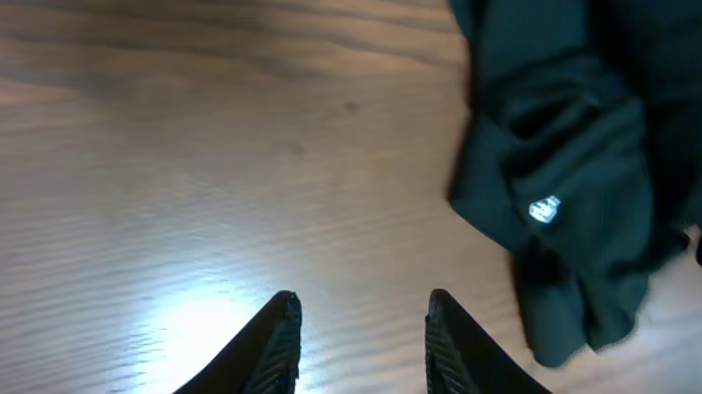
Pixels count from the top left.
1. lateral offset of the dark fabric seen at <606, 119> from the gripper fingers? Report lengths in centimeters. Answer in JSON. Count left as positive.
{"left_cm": -15.5}
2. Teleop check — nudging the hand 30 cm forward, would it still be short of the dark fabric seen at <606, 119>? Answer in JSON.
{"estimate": false}
